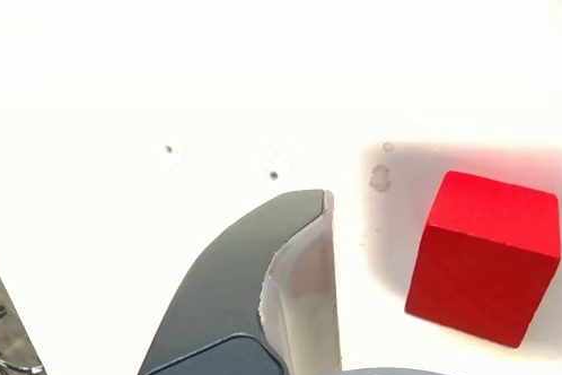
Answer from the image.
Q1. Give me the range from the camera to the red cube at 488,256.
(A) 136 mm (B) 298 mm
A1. A

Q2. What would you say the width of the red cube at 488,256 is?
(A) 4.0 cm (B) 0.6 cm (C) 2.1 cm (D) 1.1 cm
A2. A

